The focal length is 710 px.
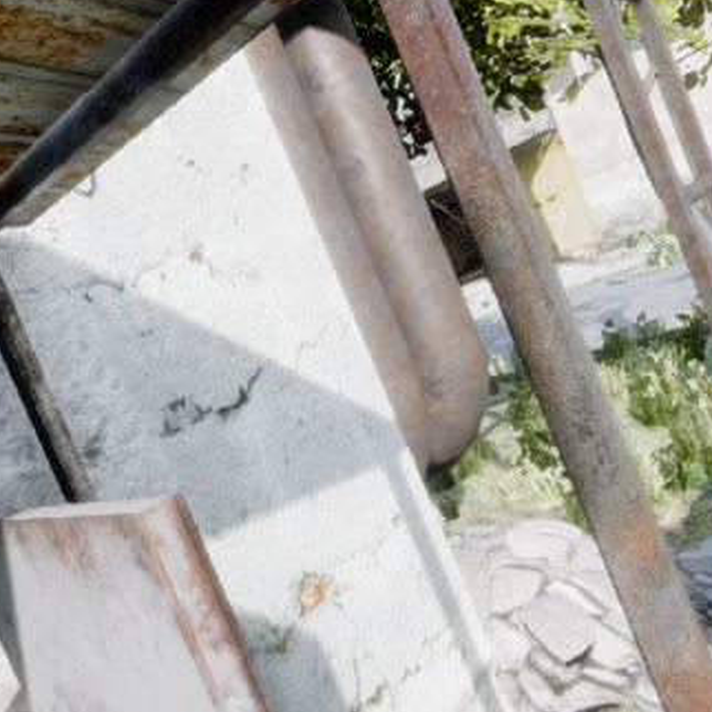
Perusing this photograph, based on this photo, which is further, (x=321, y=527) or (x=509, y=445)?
(x=509, y=445)

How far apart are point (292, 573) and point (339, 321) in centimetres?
118

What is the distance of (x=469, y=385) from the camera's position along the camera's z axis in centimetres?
519

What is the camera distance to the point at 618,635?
404 centimetres

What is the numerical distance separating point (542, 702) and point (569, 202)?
23.1 m

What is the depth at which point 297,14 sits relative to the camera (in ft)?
15.9

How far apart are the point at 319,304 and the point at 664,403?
5129mm

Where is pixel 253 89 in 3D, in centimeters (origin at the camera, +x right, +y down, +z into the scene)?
(-49, -123, 324)

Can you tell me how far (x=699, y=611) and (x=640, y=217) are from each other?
21.8 meters

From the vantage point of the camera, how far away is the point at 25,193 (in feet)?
5.32

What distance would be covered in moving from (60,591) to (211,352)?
4.74 feet

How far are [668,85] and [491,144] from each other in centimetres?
366

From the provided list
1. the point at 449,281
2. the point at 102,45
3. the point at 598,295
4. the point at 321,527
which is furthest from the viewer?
the point at 598,295

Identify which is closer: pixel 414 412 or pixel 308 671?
pixel 308 671

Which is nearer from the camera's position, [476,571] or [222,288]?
[222,288]

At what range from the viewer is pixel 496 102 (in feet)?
30.7

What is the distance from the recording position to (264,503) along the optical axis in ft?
8.63

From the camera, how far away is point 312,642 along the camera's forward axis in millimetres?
2642

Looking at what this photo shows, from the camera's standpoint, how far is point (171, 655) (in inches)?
38.7

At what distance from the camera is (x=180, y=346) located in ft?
8.20

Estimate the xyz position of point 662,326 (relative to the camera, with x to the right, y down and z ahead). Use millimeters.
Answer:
(4122, -410, 10582)

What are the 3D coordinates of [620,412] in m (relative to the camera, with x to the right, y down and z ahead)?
(2.77, 0.61, 8.19)

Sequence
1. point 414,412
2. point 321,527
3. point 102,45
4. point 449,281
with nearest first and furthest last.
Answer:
point 102,45 → point 321,527 → point 414,412 → point 449,281
